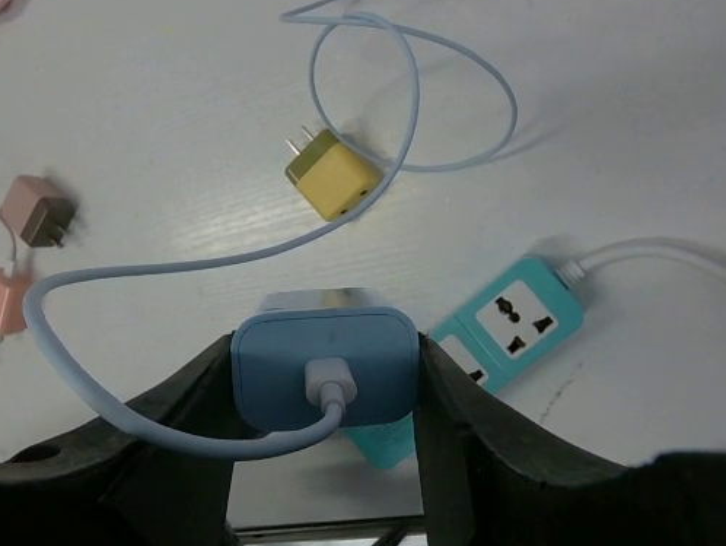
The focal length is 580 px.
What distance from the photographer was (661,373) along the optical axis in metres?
0.329

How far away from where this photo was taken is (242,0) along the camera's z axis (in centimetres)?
39.0

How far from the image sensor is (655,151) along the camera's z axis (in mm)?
320

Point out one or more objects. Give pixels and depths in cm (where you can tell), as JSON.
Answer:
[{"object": "strip", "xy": [512, 323], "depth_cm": 32.2}, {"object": "pale blue cable", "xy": [133, 421]}, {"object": "blue charger plug", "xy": [325, 348], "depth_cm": 12.8}]

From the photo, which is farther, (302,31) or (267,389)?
(302,31)

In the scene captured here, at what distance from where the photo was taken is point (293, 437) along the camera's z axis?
10.0 cm

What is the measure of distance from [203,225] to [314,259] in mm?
90

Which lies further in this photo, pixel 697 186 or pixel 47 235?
pixel 47 235

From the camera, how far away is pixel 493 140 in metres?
0.347

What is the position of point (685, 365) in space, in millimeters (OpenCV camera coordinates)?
(182, 52, 324)

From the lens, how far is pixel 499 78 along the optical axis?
1.124ft

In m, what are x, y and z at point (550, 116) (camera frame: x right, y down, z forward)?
(0.109, -0.091, 0.336)

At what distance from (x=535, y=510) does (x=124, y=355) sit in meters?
0.450

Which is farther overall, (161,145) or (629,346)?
(161,145)

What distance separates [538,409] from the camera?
13.85 inches

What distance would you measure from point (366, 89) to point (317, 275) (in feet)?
0.411

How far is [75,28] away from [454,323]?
365mm

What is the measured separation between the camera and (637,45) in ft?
1.045
